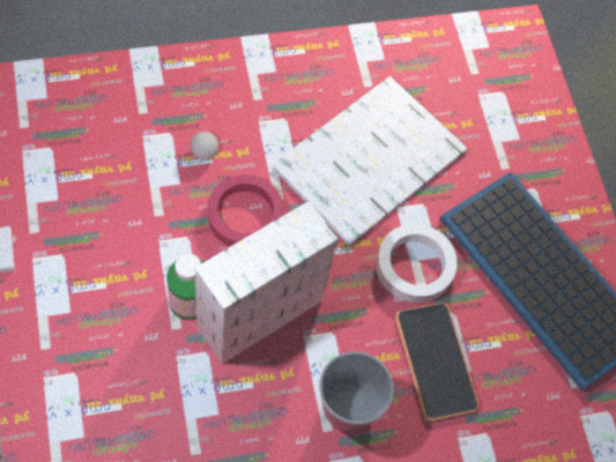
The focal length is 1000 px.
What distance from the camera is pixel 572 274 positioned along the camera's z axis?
1.355 m

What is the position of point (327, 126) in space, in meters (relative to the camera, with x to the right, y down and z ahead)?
(0.028, -0.150, 1.434)

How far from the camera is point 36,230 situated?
1.333 m

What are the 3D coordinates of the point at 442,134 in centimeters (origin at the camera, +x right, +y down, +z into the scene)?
(19.4, -13.9, 144.5)

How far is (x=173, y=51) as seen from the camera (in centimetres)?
148.0

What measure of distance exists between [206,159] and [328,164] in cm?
17.1

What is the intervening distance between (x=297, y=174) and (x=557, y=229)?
0.369 metres

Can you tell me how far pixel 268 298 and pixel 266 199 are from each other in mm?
241

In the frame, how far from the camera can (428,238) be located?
4.452 feet

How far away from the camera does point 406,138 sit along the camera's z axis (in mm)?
1437

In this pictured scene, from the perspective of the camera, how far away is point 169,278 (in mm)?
1226

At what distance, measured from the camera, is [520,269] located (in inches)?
53.18

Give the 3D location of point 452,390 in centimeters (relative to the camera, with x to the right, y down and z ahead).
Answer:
(18.5, 20.5, 127.5)

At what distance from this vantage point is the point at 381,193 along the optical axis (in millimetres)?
1393

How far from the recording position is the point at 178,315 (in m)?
1.289
